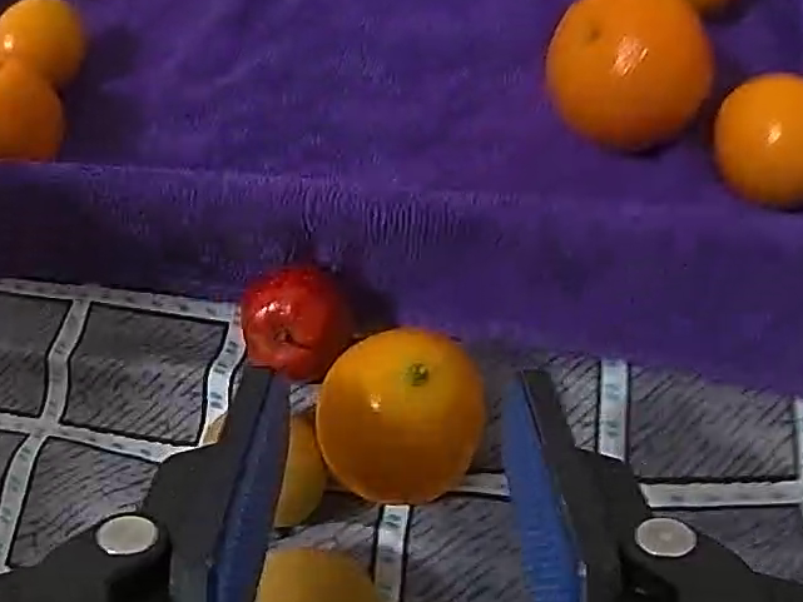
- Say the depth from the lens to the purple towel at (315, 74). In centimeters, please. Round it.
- 23 cm
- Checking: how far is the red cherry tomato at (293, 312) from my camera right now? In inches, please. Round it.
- 6 in
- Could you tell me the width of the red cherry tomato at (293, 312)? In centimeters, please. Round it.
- 2 cm
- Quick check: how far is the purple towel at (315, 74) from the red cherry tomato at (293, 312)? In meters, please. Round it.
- 0.09 m
